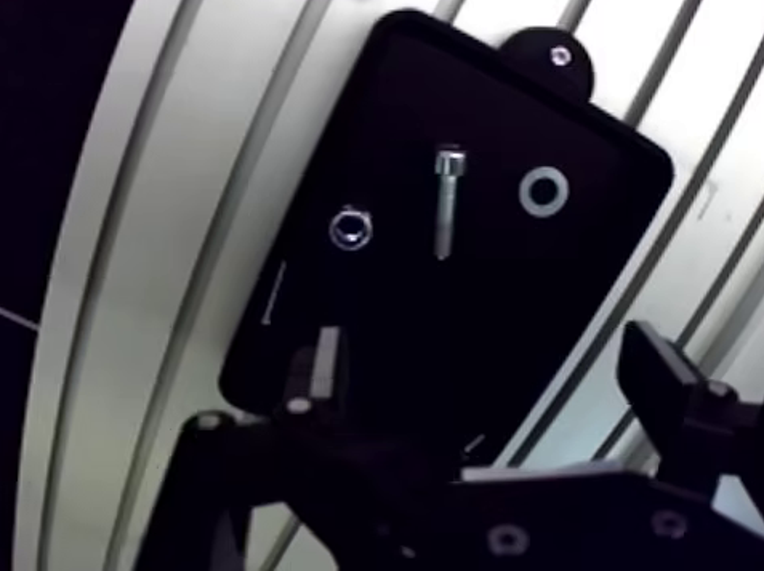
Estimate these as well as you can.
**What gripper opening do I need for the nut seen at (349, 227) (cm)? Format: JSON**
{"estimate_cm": 1.9}

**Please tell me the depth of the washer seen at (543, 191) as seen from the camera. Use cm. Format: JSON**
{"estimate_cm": 26.7}

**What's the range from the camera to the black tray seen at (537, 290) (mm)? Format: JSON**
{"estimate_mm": 285}

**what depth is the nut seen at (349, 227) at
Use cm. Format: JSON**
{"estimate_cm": 26.6}

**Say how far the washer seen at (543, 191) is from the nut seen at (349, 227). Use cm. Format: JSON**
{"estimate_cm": 8.8}

